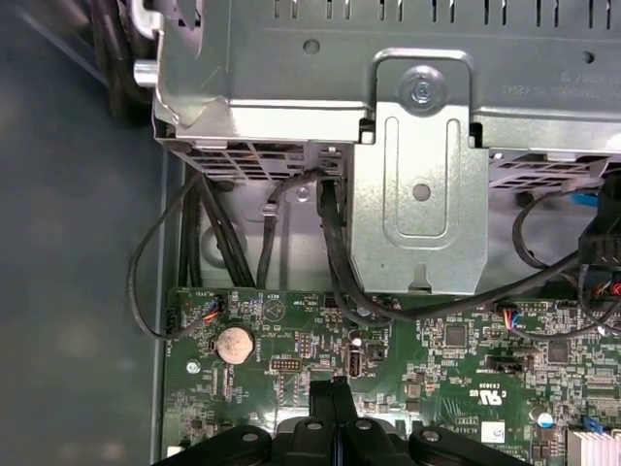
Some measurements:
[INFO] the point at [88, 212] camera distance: 0.138 m
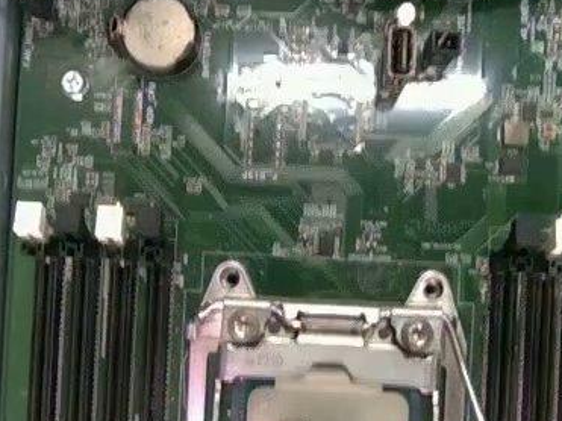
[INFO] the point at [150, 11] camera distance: 0.169 m
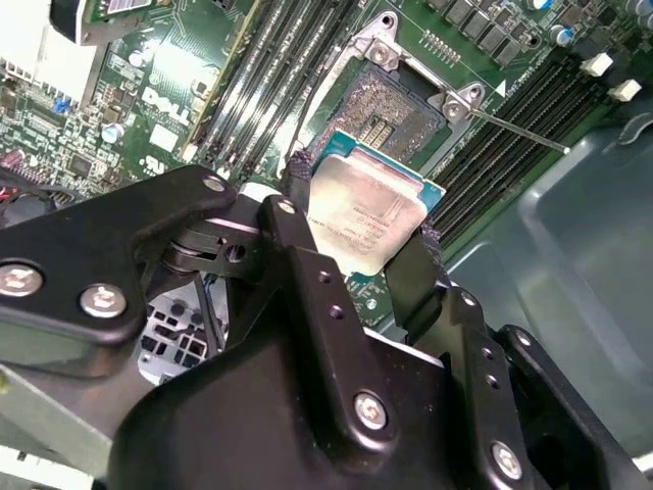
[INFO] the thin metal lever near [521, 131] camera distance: 0.210 m
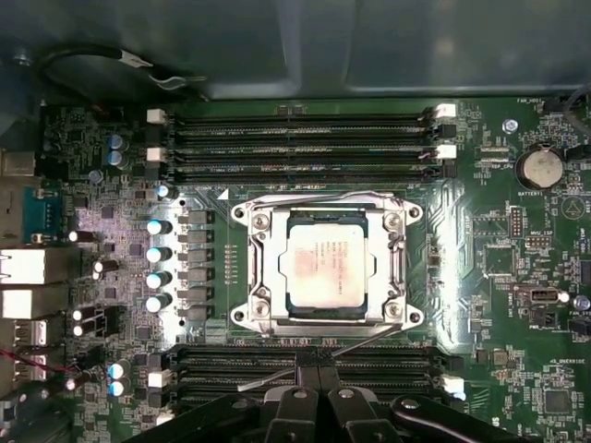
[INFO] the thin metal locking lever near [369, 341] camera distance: 0.194 m
